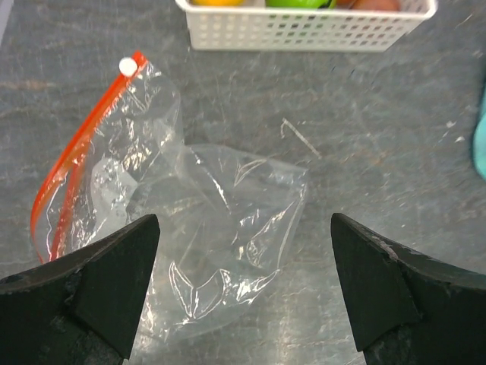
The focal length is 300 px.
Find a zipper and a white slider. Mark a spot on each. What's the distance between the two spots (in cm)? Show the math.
Zipper: at (77, 163), depth ≈ 28.1 cm
White slider: at (127, 68), depth ≈ 26.5 cm
Gap across the image ≈ 10.1 cm
Depth gap = 28.1 - 26.5 = 1.6 cm
Total distance = sqrt(gap across the image^2 + depth gap^2) = sqrt(10.1^2 + 1.6^2) = 10.2 cm
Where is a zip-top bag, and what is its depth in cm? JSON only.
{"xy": [213, 229], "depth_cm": 34.4}
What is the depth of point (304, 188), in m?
0.367
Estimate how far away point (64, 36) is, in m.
0.355
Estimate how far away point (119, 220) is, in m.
0.329
